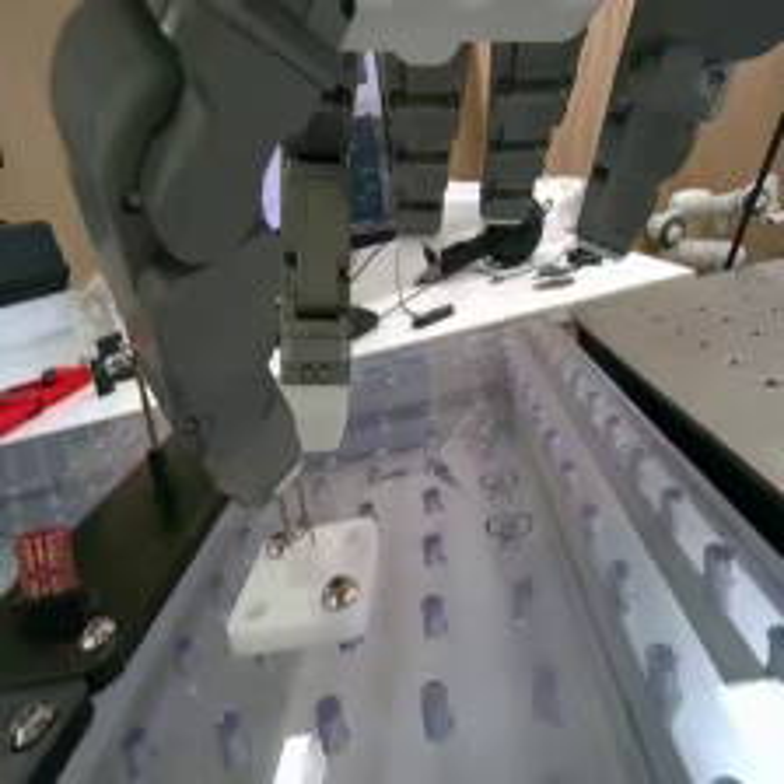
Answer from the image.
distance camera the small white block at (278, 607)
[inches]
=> The distance from the camera to the small white block at (278, 607) is 5.3 inches.
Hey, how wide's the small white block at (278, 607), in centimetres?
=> The width of the small white block at (278, 607) is 4.0 centimetres.
